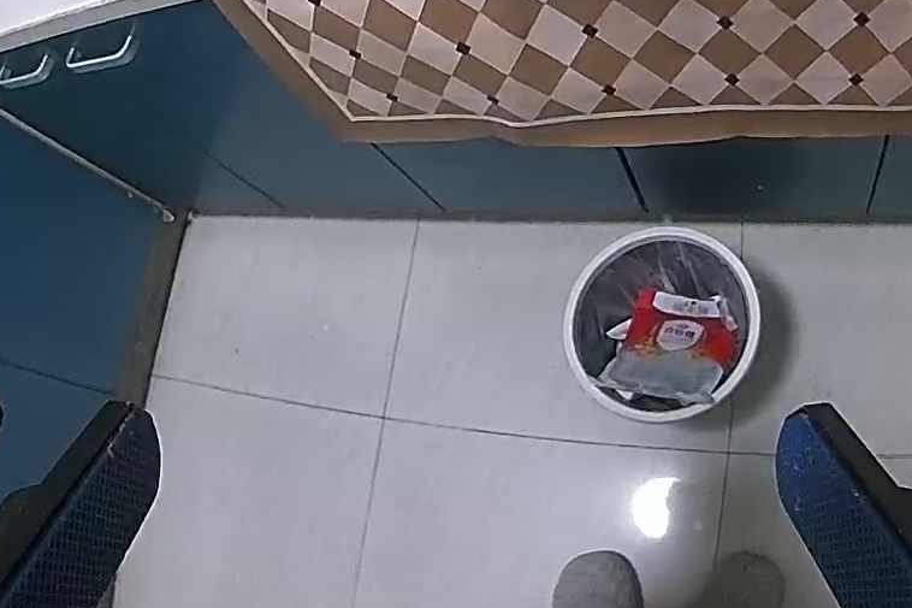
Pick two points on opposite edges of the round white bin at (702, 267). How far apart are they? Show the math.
Actual size ~ 25.2 cm
Opposite edges: (662, 226), (662, 423)
Size in pixels = 423 - 226 = 197 px
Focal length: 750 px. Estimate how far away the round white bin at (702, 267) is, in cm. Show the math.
Depth = focal length * actual size / size in pixels = 750 * 25.2 / 197 = 95.9 cm
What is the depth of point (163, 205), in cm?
150.9
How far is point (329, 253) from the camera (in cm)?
142.7
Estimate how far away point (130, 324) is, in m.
1.421
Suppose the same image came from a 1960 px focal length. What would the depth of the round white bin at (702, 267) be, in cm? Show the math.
Depth = focal length * actual size / size in pixels = 1960 * 25.2 / 197 = 250.7 cm
